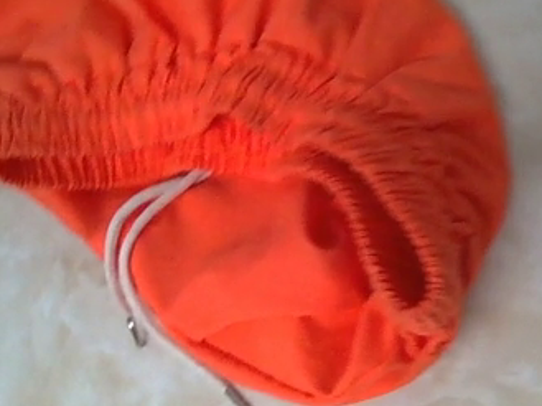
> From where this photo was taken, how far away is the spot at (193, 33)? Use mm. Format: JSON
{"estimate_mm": 306}
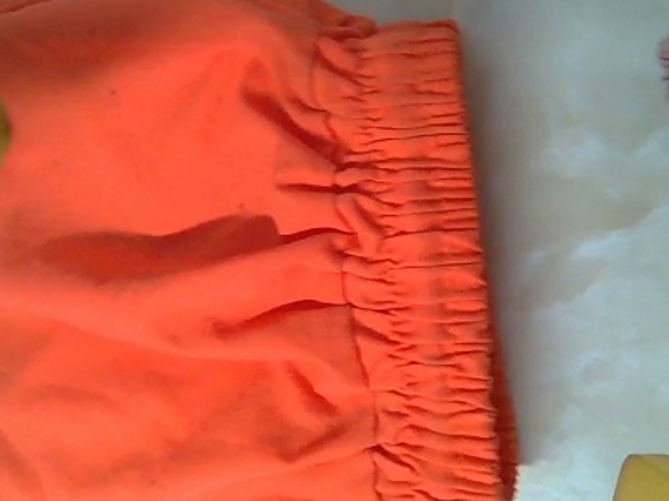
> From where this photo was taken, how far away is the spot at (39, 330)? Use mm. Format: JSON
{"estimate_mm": 317}
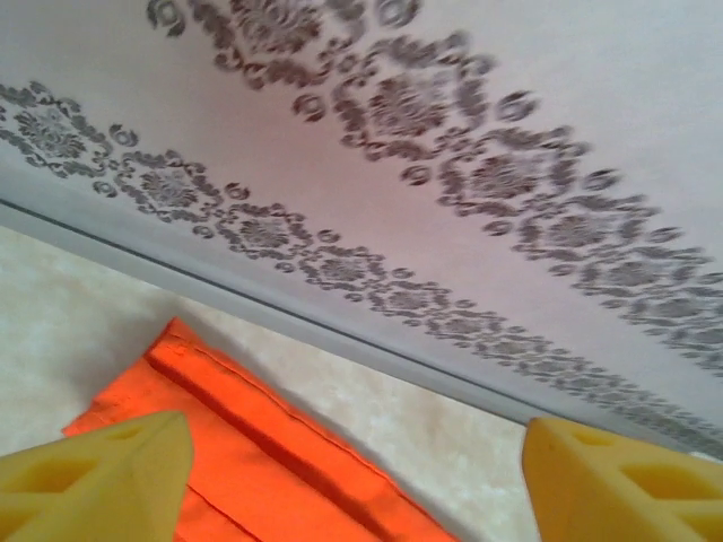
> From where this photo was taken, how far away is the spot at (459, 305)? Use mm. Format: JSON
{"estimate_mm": 327}
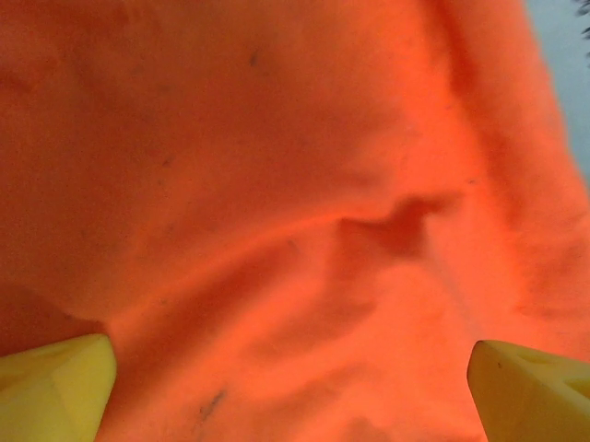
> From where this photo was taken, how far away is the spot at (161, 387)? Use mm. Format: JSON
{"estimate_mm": 102}
